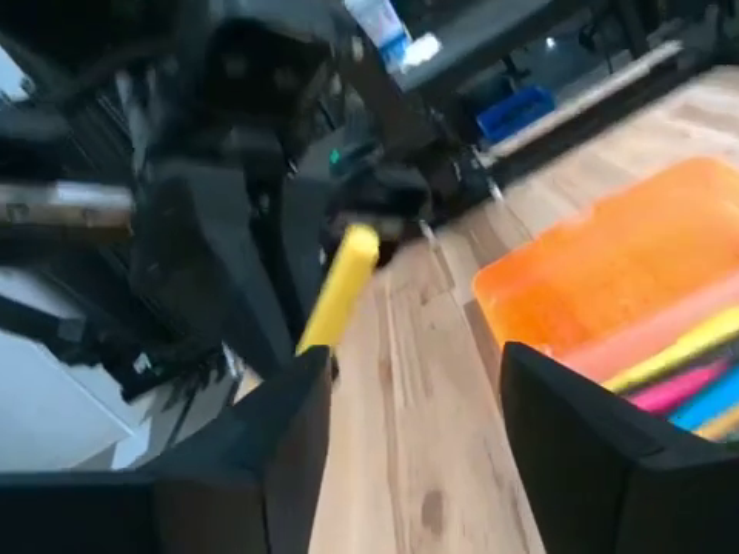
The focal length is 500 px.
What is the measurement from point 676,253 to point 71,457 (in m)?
3.778

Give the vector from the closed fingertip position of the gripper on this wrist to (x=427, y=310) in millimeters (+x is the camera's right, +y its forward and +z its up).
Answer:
(54, 440, -18)

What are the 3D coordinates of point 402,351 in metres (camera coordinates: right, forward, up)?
(0.034, 0.509, -0.076)

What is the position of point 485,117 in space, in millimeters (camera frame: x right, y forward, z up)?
(789, 3374, 1080)

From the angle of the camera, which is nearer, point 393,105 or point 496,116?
point 393,105

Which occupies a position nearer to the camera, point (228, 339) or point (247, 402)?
point (247, 402)

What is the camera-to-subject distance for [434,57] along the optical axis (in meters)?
1.058

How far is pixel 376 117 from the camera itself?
0.627 meters

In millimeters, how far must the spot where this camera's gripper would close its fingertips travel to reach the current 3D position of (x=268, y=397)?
40

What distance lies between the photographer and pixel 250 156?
182 millimetres

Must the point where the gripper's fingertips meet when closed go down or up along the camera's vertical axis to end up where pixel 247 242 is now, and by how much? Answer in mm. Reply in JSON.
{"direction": "up", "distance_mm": 30}

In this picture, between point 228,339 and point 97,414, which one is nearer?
point 228,339

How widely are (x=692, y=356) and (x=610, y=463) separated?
0.961 feet

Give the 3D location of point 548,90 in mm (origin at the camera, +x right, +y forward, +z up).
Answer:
(1201, 3324, 1252)

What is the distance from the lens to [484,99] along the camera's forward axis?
3.666 m

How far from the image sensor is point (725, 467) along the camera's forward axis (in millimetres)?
46

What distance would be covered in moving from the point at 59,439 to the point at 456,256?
11.349ft

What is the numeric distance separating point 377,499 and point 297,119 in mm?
288

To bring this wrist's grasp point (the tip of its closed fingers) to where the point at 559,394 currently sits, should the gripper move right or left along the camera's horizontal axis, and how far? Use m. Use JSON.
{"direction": "right", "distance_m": 0.020}

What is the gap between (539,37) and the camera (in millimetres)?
954

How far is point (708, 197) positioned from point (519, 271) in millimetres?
158

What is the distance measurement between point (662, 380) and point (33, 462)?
3909 millimetres

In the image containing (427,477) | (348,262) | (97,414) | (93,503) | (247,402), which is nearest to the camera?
(93,503)

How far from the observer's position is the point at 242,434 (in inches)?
2.60

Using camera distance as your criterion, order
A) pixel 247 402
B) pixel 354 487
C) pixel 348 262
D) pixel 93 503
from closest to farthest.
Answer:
pixel 93 503, pixel 247 402, pixel 348 262, pixel 354 487

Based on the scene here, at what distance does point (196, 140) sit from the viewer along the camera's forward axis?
180mm

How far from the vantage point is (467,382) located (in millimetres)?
418
